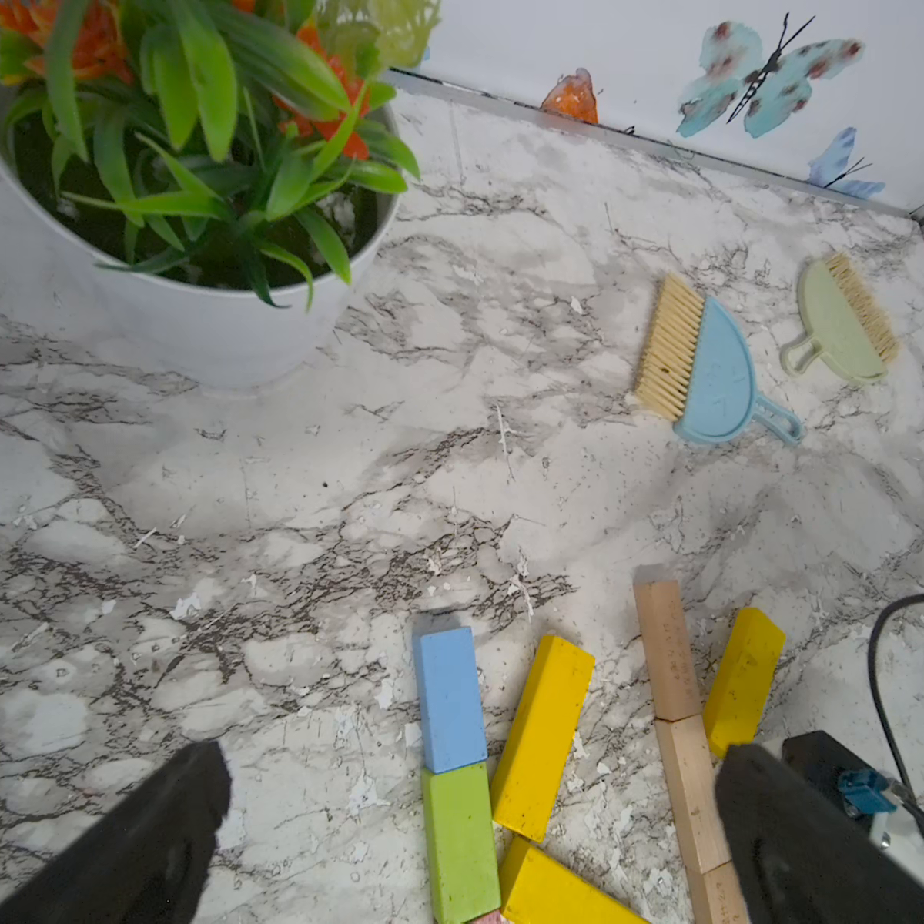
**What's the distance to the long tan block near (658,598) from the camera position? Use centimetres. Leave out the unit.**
32.0

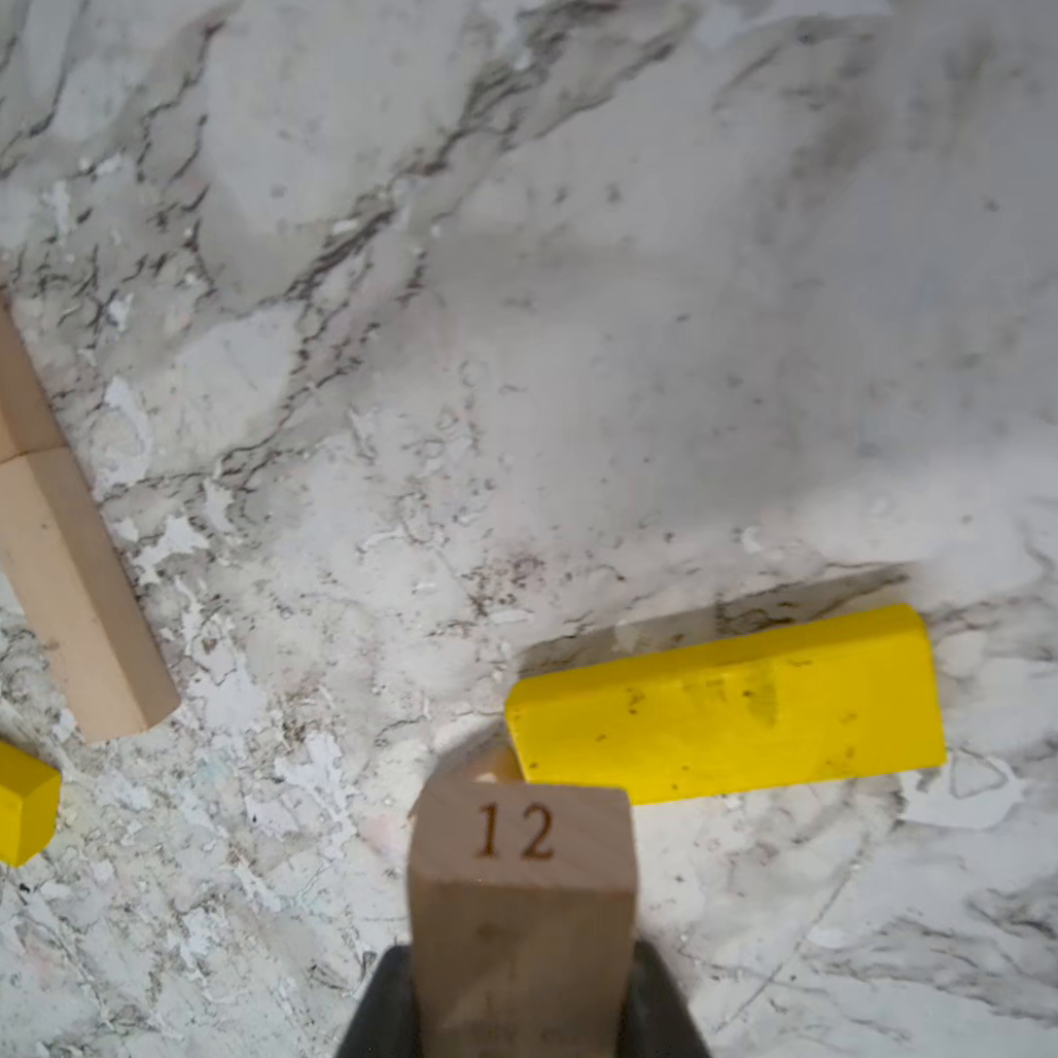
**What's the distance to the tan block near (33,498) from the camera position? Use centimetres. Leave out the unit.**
18.0

